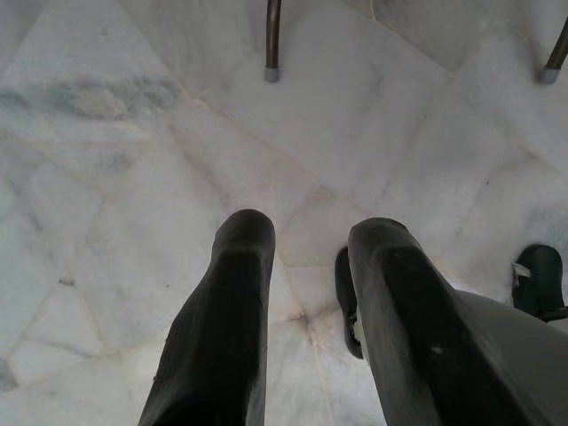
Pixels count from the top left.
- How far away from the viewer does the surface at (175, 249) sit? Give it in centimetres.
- 65.2 cm
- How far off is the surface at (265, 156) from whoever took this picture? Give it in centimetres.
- 63.1 cm
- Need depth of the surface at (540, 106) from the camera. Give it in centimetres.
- 59.8 cm
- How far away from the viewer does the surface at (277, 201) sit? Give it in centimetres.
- 63.2 cm
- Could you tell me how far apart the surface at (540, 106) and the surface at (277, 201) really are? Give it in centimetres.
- 46.7 cm
